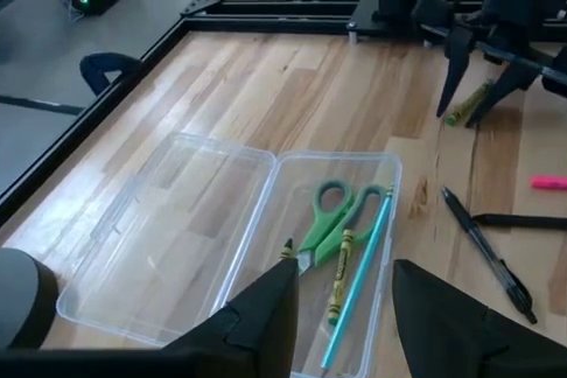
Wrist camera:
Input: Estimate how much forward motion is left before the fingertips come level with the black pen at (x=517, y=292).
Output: 15 cm
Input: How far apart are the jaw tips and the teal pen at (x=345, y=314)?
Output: 20 cm
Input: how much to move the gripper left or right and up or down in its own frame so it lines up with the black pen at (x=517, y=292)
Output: 14 cm to the right; 10 cm down
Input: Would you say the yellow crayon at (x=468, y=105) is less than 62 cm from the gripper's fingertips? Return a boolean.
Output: True
